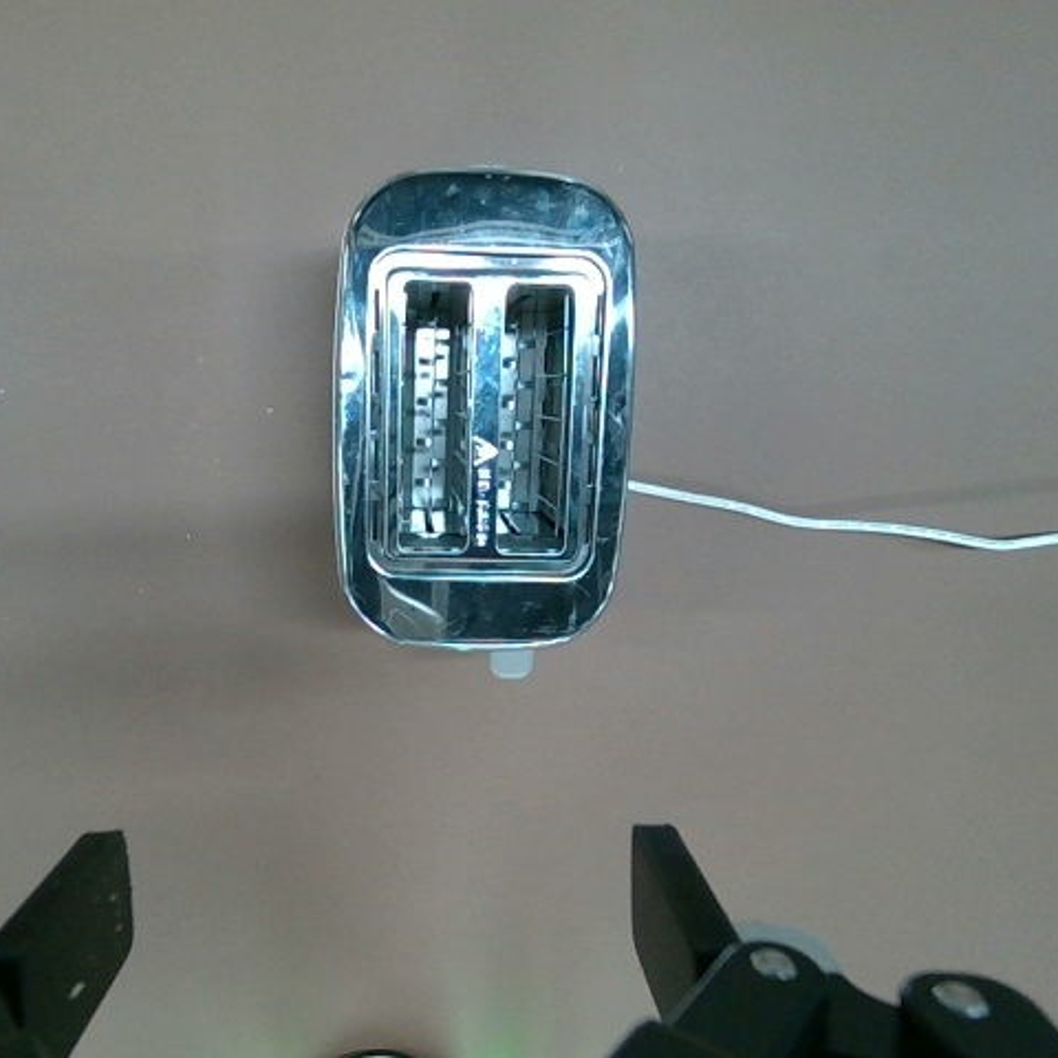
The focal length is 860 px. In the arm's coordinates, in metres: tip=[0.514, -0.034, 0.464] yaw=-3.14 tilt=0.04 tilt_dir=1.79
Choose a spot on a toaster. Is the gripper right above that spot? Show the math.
Toaster: pixel (483, 497)
Spot straight below the gripper: (407, 563)
Gap right in the image ≈ 0.040 m
Gap up in the image ≈ 0.034 m
Image right, in the arm's axes = (cos(yaw), sin(yaw)) = (cos(-3.14), sin(-3.14)) = (-1.000, -0.002)
Image up, in the arm's axes = (-sin(yaw), cos(yaw)) = (0.002, -1.000)
Move = gap right * image right + gap up * image up = 0.040 * (-1.000, -0.002) + 0.034 * (0.002, -1.000) = (-0.040, -0.034) m
Target = tip + move = (0.514, -0.034) + (-0.040, -0.034) = (0.474, -0.068) m
Distance to move = sqrt((-0.040)^2 + (-0.034)^2) = 0.052 m
Lined up (within 0.02 m)? 0.052 >= 0.02, so no
